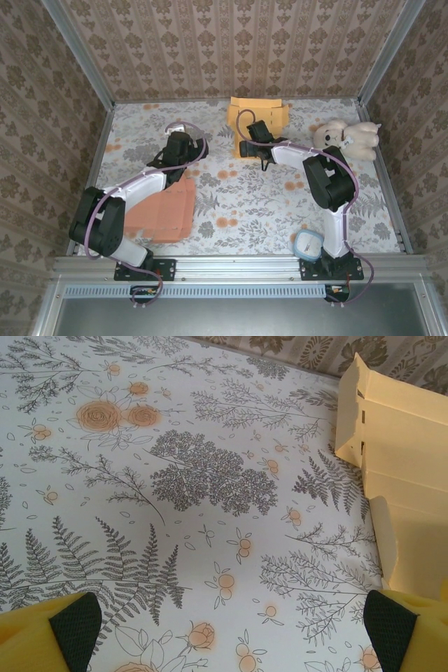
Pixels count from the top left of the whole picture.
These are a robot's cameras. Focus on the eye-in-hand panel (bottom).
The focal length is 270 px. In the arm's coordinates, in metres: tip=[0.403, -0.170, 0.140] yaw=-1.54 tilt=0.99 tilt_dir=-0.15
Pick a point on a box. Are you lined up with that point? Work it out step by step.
Box: at (402, 475)
Spot straight below the gripper: (186, 632)
Gap right in the picture ≈ 0.247 m
Gap up in the picture ≈ 0.171 m
Picture right, in the arm's axes = (cos(yaw), sin(yaw)) = (cos(-1.54), sin(-1.54)) = (0.031, -1.000)
Picture up, in the arm's axes = (-sin(yaw), cos(yaw)) = (1.000, 0.031)
Move = gap right × picture right + gap up × picture up = 0.247 × (0.031, -1.000) + 0.171 × (1.000, 0.031) = (0.179, -0.242) m
Goal = tip + move = (0.403, -0.170) + (0.179, -0.242) = (0.582, -0.412) m
Distance to move = √(0.179² + (-0.242)²) = 0.301 m
Lined up (within 0.02 m)? 0.301 ≥ 0.02, so no
